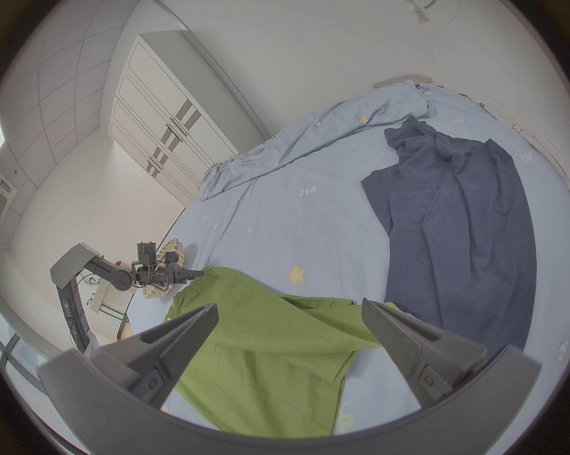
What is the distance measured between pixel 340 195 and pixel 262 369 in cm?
36.9

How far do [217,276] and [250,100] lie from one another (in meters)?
1.680

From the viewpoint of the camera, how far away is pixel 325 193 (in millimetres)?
377

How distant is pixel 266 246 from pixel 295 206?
13.1cm

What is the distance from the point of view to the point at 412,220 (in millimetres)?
203

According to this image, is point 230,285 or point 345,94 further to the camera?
point 345,94

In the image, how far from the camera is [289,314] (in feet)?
0.672

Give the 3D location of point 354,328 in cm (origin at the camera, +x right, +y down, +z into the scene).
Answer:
(8.3, 12.1, 15.8)

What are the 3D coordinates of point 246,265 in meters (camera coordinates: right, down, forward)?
(-0.092, 0.092, 0.367)

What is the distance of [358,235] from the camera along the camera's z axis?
0.853ft

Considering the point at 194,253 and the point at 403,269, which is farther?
the point at 194,253

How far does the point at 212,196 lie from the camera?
92.0cm

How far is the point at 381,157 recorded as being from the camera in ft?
1.134

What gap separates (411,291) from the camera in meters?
0.156

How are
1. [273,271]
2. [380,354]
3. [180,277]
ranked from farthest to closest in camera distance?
[180,277], [273,271], [380,354]

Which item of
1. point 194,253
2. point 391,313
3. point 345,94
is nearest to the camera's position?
point 391,313

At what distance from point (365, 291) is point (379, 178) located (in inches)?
9.50

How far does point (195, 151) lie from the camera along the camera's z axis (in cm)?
133.3

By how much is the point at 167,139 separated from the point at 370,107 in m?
1.785

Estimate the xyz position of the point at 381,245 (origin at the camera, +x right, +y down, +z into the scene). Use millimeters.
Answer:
(154, 29, 226)

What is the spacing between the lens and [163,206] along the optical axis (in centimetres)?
214.2

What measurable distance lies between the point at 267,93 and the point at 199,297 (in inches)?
66.66

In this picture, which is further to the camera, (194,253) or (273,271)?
(194,253)
